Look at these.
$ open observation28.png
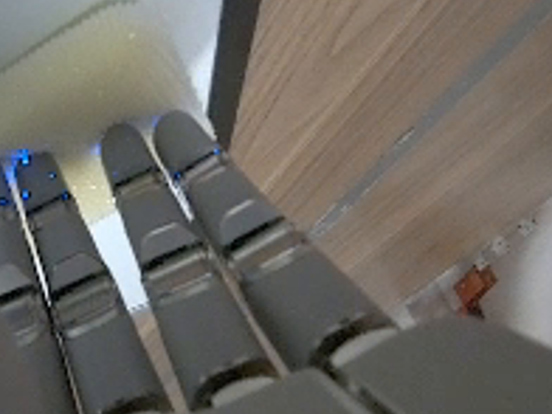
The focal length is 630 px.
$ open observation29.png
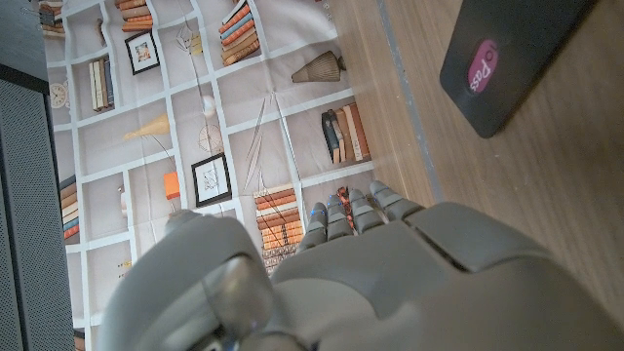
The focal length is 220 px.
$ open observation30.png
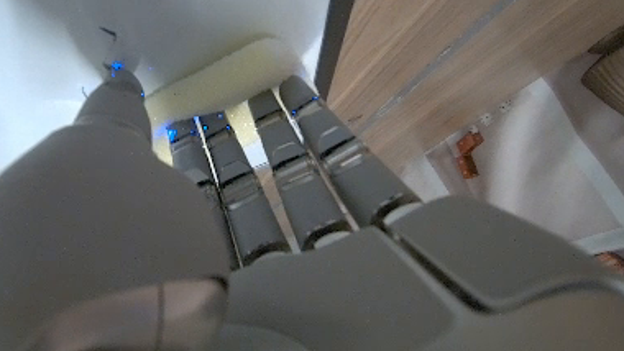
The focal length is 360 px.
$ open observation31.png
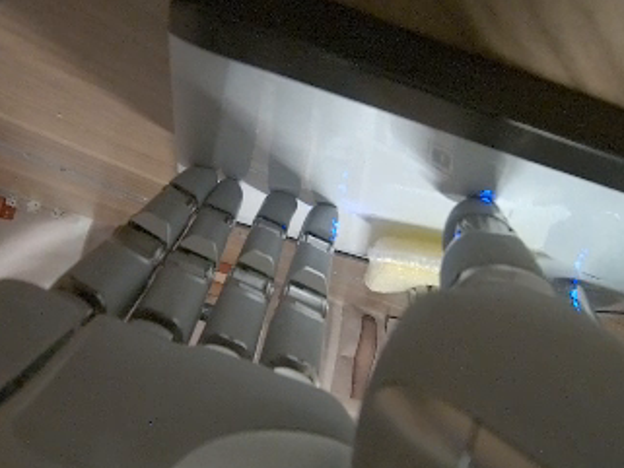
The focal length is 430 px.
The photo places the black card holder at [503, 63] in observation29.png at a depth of 11.8 centimeters.
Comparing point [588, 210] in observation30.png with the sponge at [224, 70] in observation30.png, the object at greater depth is point [588, 210] in observation30.png.
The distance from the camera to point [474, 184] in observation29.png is 17.4 centimeters.
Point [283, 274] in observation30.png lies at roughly 6.8 centimeters from the camera.
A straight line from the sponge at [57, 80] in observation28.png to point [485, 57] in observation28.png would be 22.9 centimeters long.
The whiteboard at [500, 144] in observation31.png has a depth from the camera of 12.6 centimeters.
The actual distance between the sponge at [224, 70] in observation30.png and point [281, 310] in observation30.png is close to 9.7 centimeters.
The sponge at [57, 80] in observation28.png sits 14.4 centimeters from the camera.
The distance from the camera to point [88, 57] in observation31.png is 17.3 centimeters.
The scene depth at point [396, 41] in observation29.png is 24.4 centimeters.
